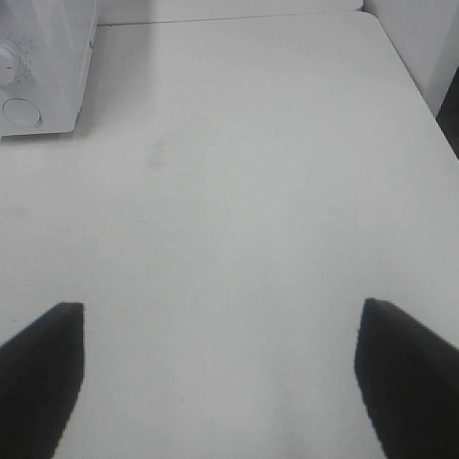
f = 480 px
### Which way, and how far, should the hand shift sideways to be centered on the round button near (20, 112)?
Just about 19.4 cm to the left.

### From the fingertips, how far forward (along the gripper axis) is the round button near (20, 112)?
39.1 cm.

